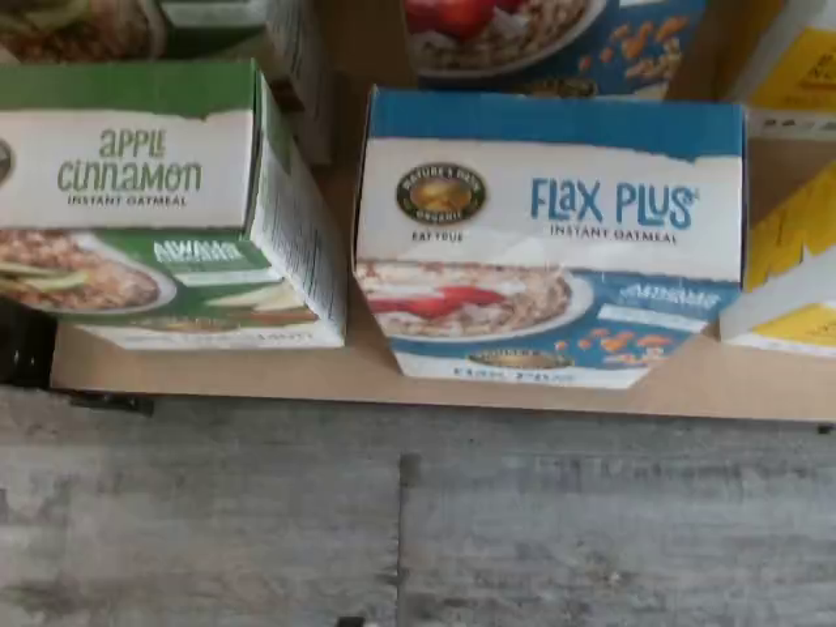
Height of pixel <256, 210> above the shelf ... 199mm.
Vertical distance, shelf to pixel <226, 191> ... 203mm.
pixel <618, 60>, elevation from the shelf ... 109mm.
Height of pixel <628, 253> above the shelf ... 207mm.
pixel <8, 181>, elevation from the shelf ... 203mm.
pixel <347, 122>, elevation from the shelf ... 0mm.
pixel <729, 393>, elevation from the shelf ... 0mm.
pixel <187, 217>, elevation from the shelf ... 203mm.
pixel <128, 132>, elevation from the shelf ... 202mm.
